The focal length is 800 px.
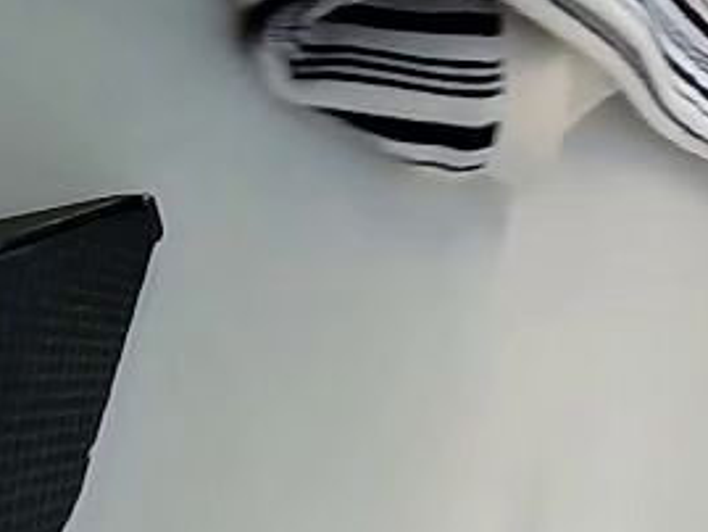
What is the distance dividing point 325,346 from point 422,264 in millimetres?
24

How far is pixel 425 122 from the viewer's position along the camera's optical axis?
0.130m

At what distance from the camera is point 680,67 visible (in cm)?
17.8

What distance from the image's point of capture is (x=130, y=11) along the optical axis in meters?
0.109

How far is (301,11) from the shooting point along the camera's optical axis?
116 millimetres

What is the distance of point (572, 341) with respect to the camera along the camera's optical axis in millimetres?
195

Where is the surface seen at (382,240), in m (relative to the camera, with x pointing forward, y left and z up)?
(0.144, -0.005, 0.004)

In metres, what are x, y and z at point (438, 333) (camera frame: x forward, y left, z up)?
(0.160, -0.017, -0.013)

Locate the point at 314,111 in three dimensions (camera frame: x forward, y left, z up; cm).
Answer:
(12.8, 0.6, 2.4)

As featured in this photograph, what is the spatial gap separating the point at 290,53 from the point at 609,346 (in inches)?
5.05

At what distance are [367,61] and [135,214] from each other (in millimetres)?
42

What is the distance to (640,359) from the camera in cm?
22.1

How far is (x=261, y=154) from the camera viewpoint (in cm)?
12.5

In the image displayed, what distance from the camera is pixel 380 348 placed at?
15.0cm

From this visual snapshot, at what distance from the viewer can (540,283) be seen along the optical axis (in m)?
0.182
